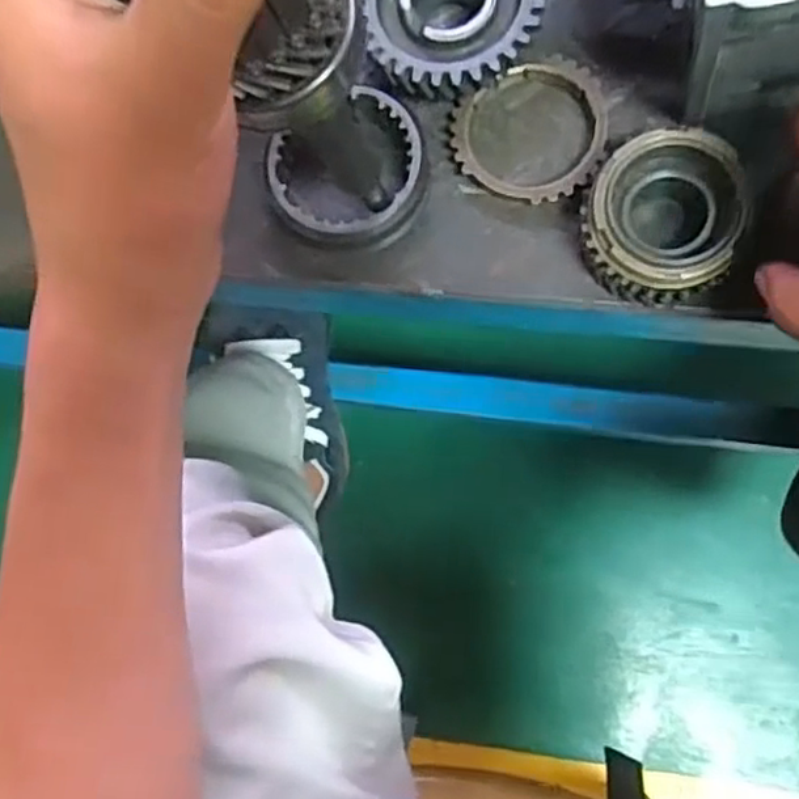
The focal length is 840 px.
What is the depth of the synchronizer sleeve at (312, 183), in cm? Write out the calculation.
Edge pixels: (357, 84), (357, 248)
True size ≈ 7.1 cm
Size in pixels = 248 - 84 = 164 px
Distance = focal length * true size / size in pixels = 840 * 7.1 / 164 = 36.4 cm
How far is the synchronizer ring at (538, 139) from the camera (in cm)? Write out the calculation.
Edge pixels: (448, 128), (608, 128)
True size ≈ 6.9 cm
Size in pixels = 608 - 448 = 160 px
Distance = focal length * true size / size in pixels = 840 * 6.9 / 160 = 36.2 cm
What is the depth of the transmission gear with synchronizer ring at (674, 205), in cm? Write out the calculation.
Edge pixels: (661, 127), (661, 307)
True size ≈ 7.3 cm
Size in pixels = 307 - 127 = 180 px
Distance = focal length * true size / size in pixels = 840 * 7.3 / 180 = 34.1 cm
